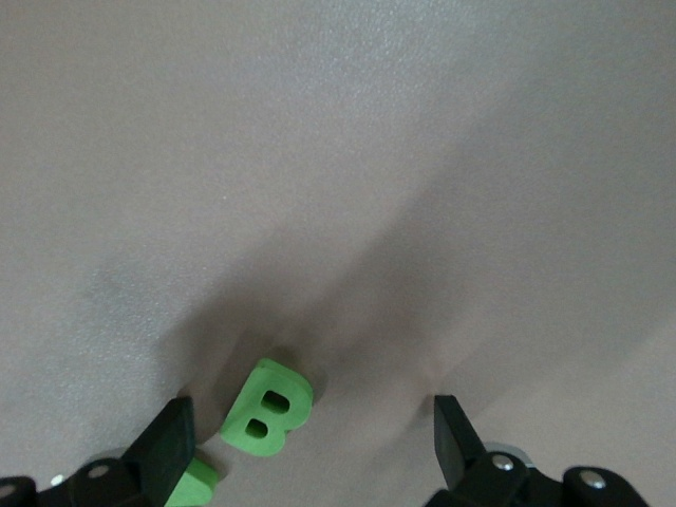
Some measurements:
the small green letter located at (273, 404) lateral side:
left
